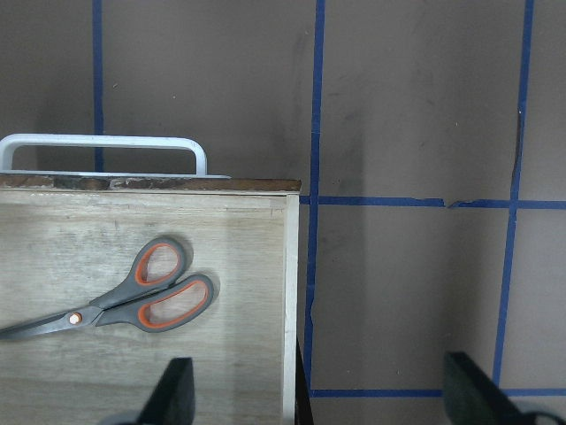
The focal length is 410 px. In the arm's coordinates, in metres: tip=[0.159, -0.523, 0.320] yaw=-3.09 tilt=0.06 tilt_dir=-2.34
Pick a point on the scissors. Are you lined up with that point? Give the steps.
Scissors: pixel (126, 305)
Where the gripper would land: (292, 274)
Error right in the image ≈ -0.143 m
Error up in the image ≈ -0.030 m
Image right, in the arm's axes = (cos(yaw), sin(yaw)) = (cos(-3.09), sin(-3.09)) = (-0.999, -0.052)
Image up, in the arm's axes = (-sin(yaw), cos(yaw)) = (0.052, -0.999)
Move = error right * image right + error up * image up = -0.143 * (-0.999, -0.052) + (-0.030) * (0.052, -0.999) = (0.141, 0.037) m
New position = tip + move = (0.159, -0.523) + (0.141, 0.037) = (0.300, -0.486) m
Distance to move = sqrt(0.141^2 + 0.037^2) = 0.146 m
Lined up (within 0.02 m)? 0.146 >= 0.02, so no
